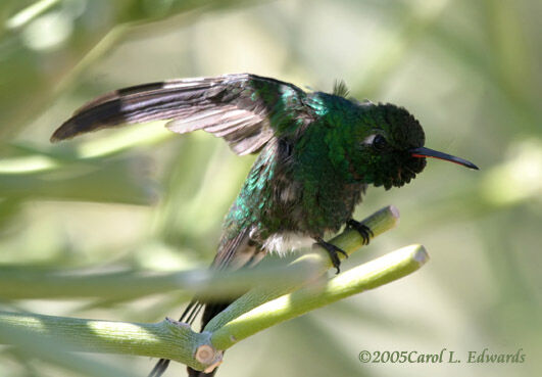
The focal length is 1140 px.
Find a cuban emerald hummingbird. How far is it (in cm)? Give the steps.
Pixel: (287, 159)
Edges: (60, 126), (474, 166)
Span in pixels = sqrt((474 - 60)^2 + (166 - 126)^2) = 416 px
Physical span: about 10.3 cm
Distance from the camera = focal length * physical span / span in pixels = 1140 * 10.3 / 416 = 28.2 cm
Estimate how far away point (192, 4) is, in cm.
19.9
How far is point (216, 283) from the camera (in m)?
0.17
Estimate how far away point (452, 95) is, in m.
0.34
